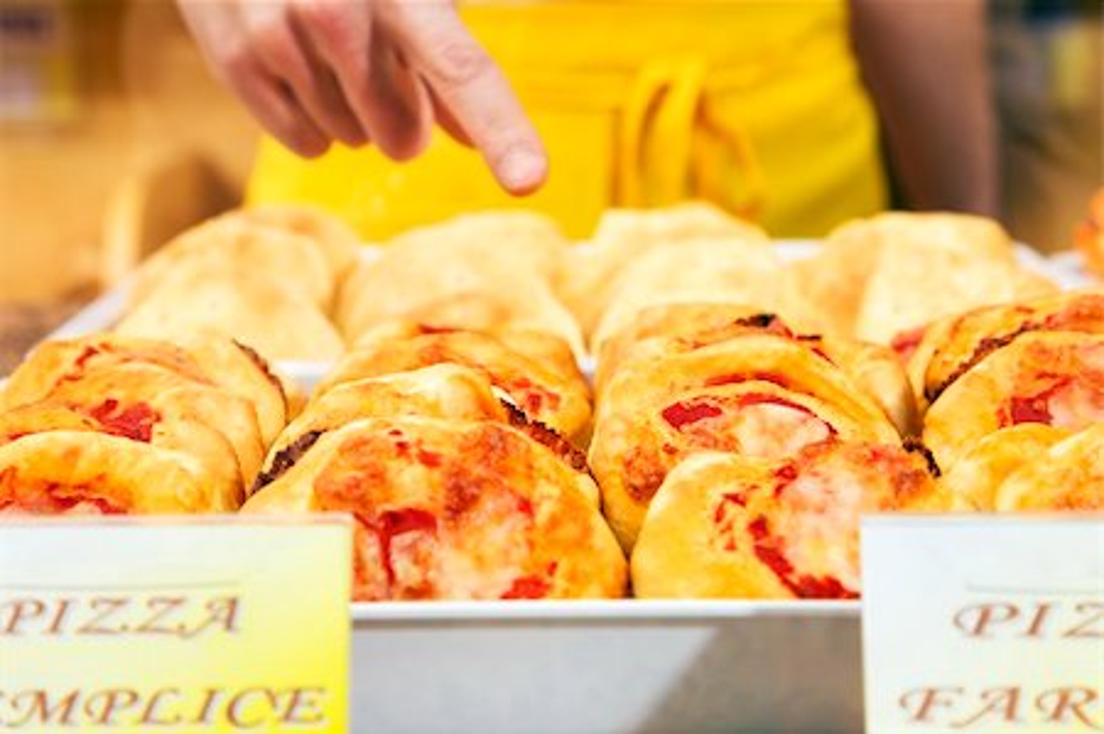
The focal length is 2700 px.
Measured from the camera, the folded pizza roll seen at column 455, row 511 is 83.0 cm away.
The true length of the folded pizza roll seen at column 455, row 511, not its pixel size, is 11.0 cm.
